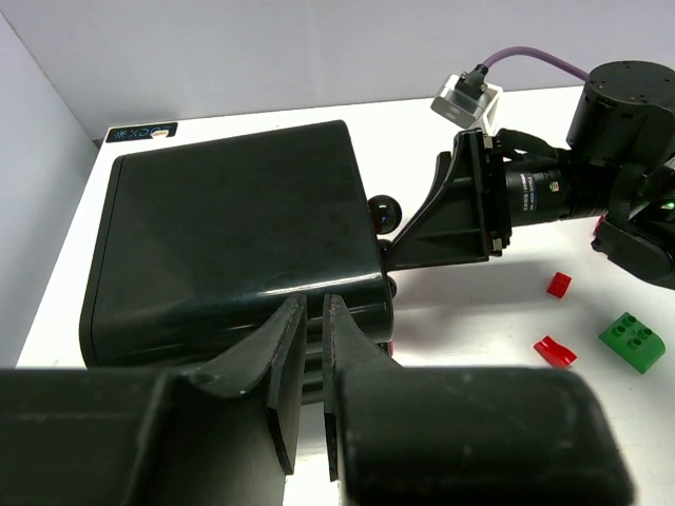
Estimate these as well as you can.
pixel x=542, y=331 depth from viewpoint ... 414 millimetres
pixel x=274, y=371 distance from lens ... 86 millimetres
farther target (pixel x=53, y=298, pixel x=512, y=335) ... Pixel x=53, y=298
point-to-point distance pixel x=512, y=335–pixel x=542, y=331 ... 31 millimetres
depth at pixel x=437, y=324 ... 427 millimetres
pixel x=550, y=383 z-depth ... 34 millimetres
